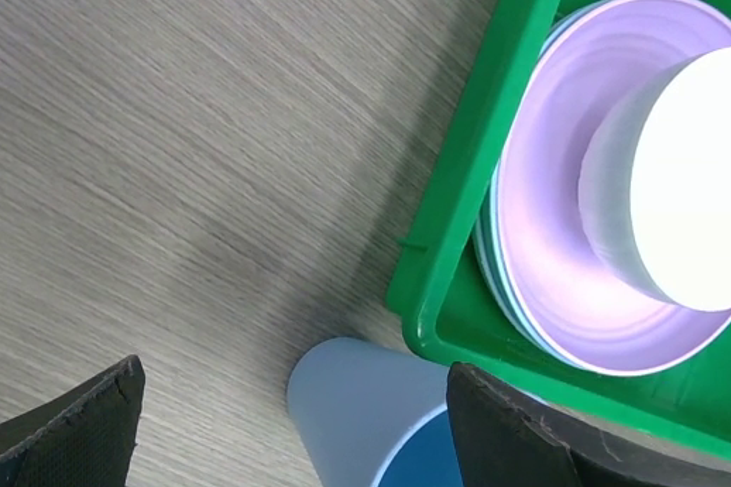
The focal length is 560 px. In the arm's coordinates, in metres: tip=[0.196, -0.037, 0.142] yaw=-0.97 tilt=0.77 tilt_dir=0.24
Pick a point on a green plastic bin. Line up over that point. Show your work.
Green plastic bin: at (702, 404)
Spot straight below the gripper: (214, 300)
Error right in the picture ≈ 0.350 m
Error up in the picture ≈ -0.094 m
Picture right, in the arm's axes = (cos(yaw), sin(yaw)) = (cos(-0.97), sin(-0.97)) = (0.565, -0.825)
Picture up, in the arm's axes = (-sin(yaw), cos(yaw)) = (0.825, 0.565)
Move = error right × picture right + error up × picture up = 0.350 × (0.565, -0.825) + (-0.094) × (0.825, 0.565) = (0.120, -0.342) m
Goal = tip + move = (0.196, -0.037) + (0.120, -0.342) = (0.316, -0.379) m
Length of the move = √(0.120² + (-0.342)²) = 0.362 m
Lined up to begin with (within 0.02 m)? 0.362 ≥ 0.02, so no
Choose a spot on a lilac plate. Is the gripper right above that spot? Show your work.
Lilac plate: at (599, 323)
Spot straight below the gripper: (214, 300)
Error right in the picture ≈ 0.217 m
Error up in the picture ≈ -0.021 m
Picture right, in the arm's axes = (cos(yaw), sin(yaw)) = (cos(-0.97), sin(-0.97)) = (0.565, -0.825)
Picture up, in the arm's axes = (-sin(yaw), cos(yaw)) = (0.825, 0.565)
Move = error right × picture right + error up × picture up = 0.217 × (0.565, -0.825) + (-0.021) × (0.825, 0.565) = (0.105, -0.191) m
Goal = tip + move = (0.196, -0.037) + (0.105, -0.191) = (0.301, -0.228) m
Length of the move = √(0.105² + (-0.191)²) = 0.218 m
Lined up (within 0.02 m)? 0.218 ≥ 0.02, so no
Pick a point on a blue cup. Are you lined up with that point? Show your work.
Blue cup: at (366, 404)
Spot straight below the gripper: (214, 300)
Error right in the picture ≈ 0.039 m
Error up in the picture ≈ -0.028 m
Picture right, in the arm's axes = (cos(yaw), sin(yaw)) = (cos(-0.97), sin(-0.97)) = (0.565, -0.825)
Picture up, in the arm's axes = (-sin(yaw), cos(yaw)) = (0.825, 0.565)
Move = error right × picture right + error up × picture up = 0.039 × (0.565, -0.825) + (-0.028) × (0.825, 0.565) = (-0.001, -0.048) m
Goal = tip + move = (0.196, -0.037) + (-0.001, -0.048) = (0.195, -0.085) m
Length of the move = √((-0.001)² + (-0.048)²) = 0.048 m
Lined up (within 0.02 m)? 0.048 ≥ 0.02, so no
